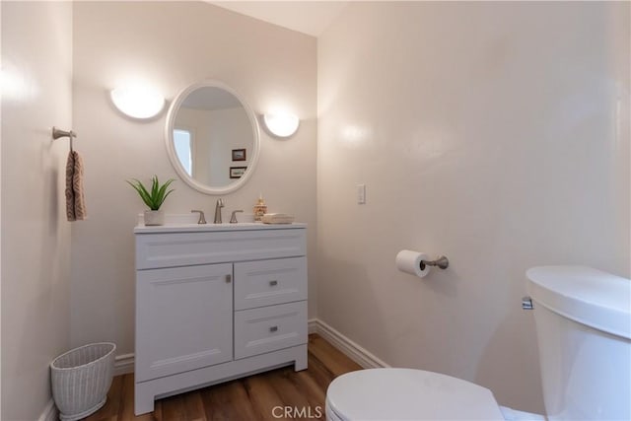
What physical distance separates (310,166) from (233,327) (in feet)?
4.21

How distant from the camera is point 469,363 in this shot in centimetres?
116

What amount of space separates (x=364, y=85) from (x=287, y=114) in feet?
2.11

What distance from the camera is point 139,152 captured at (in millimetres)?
1736

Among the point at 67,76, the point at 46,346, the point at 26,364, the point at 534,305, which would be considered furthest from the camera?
the point at 67,76

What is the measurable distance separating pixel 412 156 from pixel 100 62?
1.79m

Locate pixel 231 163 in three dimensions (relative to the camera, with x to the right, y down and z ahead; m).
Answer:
(-0.58, -0.32, 2.01)

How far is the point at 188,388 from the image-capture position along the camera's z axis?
1.49 metres

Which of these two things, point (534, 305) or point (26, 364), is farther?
point (26, 364)

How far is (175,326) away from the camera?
141cm

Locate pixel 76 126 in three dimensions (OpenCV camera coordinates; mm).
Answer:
(-1303, -457, 1592)

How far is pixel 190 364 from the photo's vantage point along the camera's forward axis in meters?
1.44

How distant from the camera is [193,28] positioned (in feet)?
6.19

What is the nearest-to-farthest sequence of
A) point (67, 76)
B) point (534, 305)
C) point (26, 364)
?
point (534, 305), point (26, 364), point (67, 76)

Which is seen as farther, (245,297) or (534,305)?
(245,297)

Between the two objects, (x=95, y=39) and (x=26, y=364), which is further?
(x=95, y=39)

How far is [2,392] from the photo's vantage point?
34.7 inches

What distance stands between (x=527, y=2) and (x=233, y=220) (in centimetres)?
177

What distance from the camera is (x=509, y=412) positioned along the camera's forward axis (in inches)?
27.3

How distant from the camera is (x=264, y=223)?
181 centimetres

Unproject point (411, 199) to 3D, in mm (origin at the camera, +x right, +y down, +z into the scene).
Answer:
(473, -53, 1438)

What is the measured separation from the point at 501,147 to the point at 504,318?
0.61 m

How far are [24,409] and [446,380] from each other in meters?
1.43
